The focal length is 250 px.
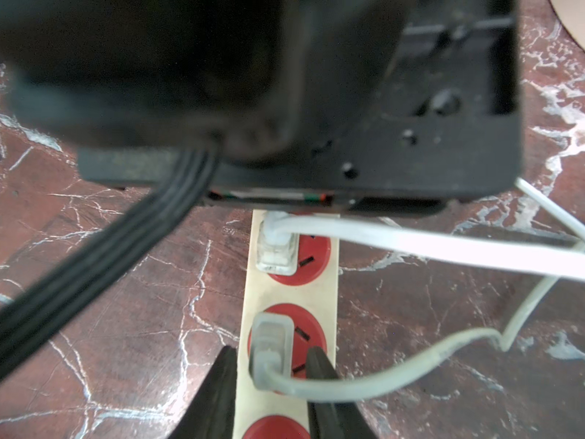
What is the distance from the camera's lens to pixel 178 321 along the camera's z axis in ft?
0.471

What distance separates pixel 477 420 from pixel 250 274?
141 mm

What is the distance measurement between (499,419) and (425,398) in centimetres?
3.8

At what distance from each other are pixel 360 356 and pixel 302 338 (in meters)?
0.050

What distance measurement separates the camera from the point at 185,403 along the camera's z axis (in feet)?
0.444

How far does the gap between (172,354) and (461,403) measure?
0.534ft

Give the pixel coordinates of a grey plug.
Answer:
(272, 341)

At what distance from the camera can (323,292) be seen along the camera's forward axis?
0.409 ft

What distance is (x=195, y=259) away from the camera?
151 mm

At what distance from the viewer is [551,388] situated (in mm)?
146

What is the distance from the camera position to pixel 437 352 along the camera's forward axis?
5.79 inches

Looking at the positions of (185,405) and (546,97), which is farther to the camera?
(546,97)

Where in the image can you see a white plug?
[276,247]

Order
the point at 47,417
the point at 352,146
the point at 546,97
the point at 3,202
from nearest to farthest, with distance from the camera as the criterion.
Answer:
the point at 352,146
the point at 47,417
the point at 3,202
the point at 546,97

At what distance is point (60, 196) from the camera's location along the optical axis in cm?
15.6

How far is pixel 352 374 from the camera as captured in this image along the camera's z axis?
143 mm

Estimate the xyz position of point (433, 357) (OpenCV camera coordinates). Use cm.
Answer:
(7.8, 7.2, 14.7)

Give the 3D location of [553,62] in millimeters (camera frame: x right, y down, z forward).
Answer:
(182, -103, 189)

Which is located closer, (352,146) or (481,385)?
(352,146)
